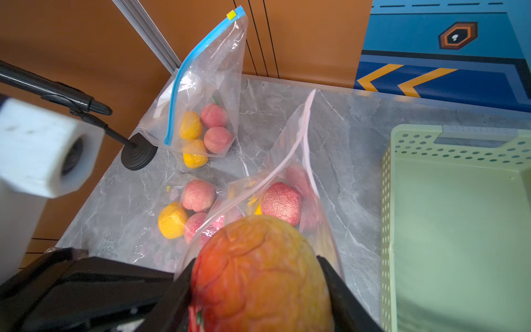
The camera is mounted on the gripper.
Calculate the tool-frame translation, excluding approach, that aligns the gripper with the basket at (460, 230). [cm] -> 30.6 cm to the right, 12.8 cm down
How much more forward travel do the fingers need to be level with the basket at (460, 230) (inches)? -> ~6.0 in
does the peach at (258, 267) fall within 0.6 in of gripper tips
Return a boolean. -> false
